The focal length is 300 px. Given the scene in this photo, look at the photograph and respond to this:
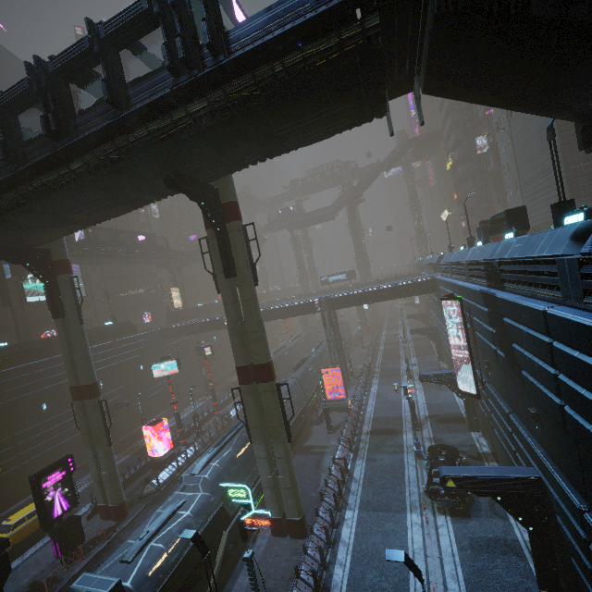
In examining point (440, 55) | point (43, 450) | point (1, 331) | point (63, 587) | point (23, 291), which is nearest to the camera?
point (440, 55)

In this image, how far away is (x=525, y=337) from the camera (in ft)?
33.4

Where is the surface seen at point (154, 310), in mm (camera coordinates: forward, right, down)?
(59094, -28162, 2862)

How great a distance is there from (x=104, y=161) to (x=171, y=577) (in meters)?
17.3

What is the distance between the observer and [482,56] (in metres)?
8.94

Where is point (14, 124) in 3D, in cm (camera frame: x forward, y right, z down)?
(1260, -1199, -730)

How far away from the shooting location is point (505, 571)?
12.9 meters

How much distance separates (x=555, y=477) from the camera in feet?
32.9

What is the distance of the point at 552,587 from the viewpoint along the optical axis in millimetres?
11664

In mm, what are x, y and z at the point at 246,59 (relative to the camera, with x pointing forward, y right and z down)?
(8898, -1488, -7105)

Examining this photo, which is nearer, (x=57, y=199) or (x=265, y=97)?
(x=265, y=97)

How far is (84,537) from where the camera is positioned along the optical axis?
19.4 metres

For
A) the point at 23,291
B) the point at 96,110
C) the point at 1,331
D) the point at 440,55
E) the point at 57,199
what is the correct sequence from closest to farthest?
the point at 440,55 → the point at 96,110 → the point at 57,199 → the point at 23,291 → the point at 1,331

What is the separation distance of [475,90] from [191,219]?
72.9m

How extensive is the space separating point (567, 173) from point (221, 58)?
99.3 ft

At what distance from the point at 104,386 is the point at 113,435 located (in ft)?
19.4

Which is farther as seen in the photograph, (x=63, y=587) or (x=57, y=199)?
(x=63, y=587)

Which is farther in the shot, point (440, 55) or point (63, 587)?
point (63, 587)

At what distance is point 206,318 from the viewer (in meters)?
41.7

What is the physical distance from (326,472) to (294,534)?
5832mm

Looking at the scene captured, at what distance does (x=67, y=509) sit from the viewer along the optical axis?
1894cm

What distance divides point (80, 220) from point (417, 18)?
18319 millimetres

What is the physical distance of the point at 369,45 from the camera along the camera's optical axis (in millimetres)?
8391
